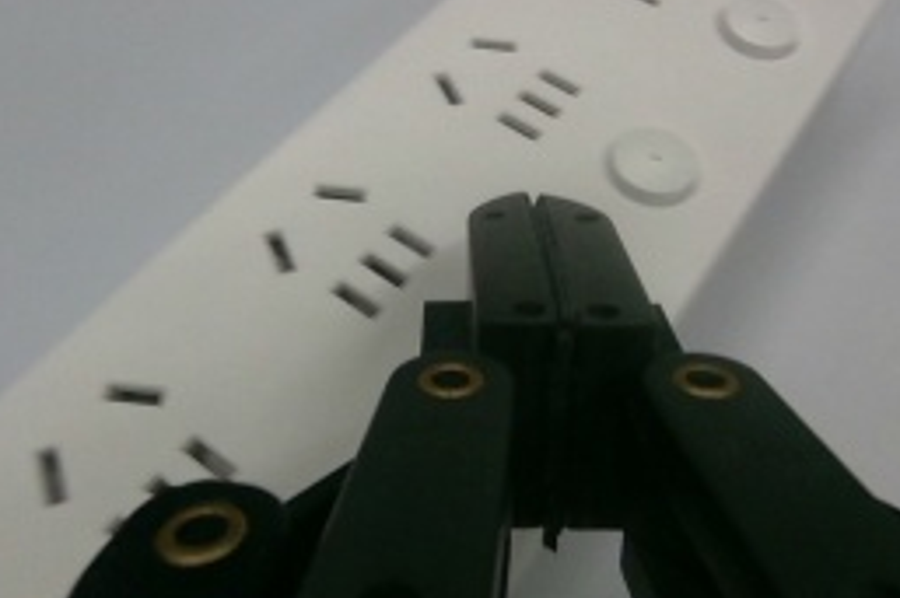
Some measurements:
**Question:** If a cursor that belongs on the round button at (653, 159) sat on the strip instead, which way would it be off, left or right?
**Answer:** left

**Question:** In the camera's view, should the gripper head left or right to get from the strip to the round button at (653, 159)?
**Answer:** right

